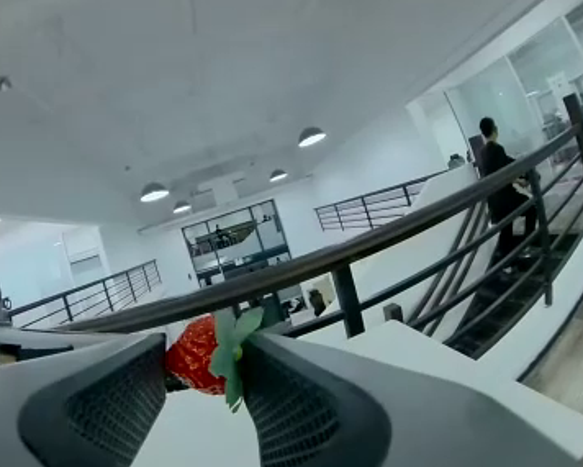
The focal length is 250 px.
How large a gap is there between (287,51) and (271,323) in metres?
7.68

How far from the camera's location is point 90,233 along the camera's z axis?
14.440 feet

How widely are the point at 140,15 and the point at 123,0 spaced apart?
0.901 ft

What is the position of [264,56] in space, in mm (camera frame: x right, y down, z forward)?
(-269, -2749, 3340)

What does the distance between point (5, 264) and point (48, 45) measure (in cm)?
573.4

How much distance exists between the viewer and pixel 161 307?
69.4 cm

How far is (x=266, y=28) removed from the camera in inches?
108.66

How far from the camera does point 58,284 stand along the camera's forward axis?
12.966 feet

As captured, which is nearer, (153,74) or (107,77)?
(107,77)

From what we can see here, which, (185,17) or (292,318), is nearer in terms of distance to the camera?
(185,17)

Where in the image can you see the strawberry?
(198, 354)

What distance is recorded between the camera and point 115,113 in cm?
290.4

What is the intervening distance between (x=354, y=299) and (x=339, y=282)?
0.08 m

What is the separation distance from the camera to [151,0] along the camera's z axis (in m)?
1.57

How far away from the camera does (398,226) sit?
2.953 ft

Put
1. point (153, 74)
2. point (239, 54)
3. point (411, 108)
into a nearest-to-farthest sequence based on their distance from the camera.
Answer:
point (153, 74) < point (239, 54) < point (411, 108)

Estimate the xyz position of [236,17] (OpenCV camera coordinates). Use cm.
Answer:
(-49.0, -264.4, 235.4)

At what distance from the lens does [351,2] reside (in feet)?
9.16
